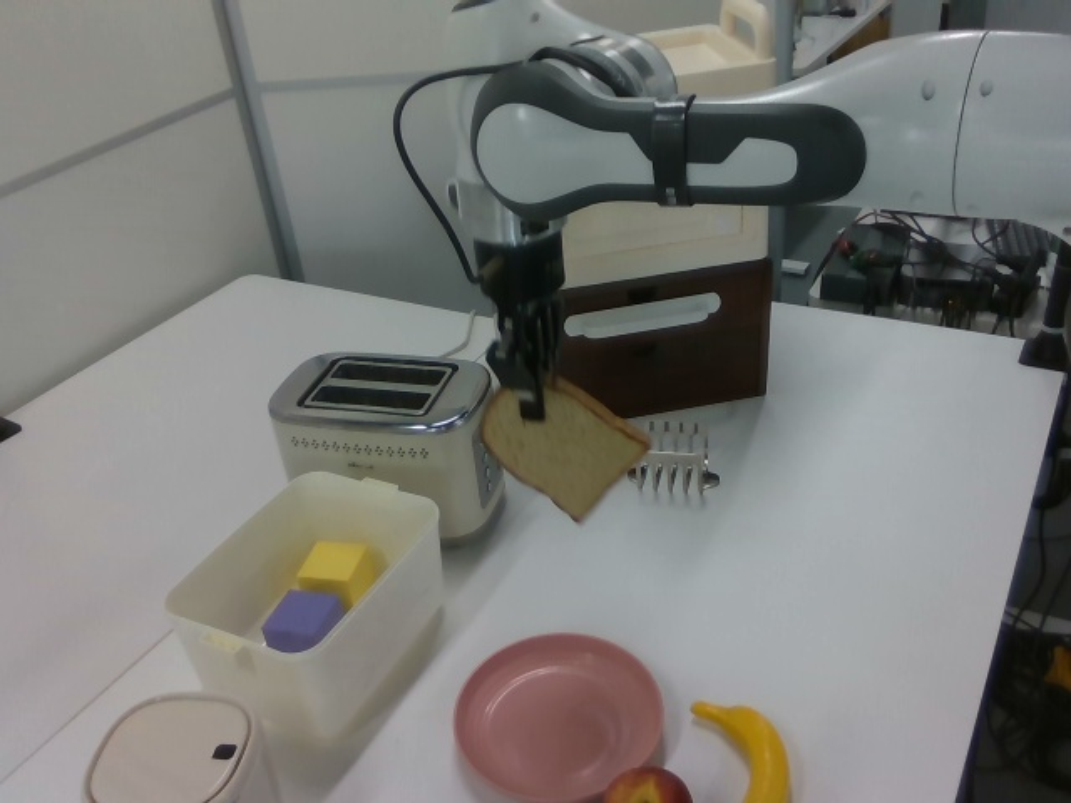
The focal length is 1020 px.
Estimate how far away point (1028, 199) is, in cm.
58.7
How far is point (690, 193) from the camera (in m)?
0.637
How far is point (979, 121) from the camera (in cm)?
57.5
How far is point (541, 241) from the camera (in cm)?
83.6
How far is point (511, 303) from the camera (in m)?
0.846
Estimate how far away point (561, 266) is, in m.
0.852
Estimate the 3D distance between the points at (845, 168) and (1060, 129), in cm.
11.3
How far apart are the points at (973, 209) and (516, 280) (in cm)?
35.6
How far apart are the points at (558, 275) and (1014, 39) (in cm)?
38.3
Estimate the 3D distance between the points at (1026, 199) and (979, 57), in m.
0.085
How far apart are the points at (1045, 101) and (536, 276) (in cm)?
39.7
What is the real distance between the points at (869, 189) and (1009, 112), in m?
0.085
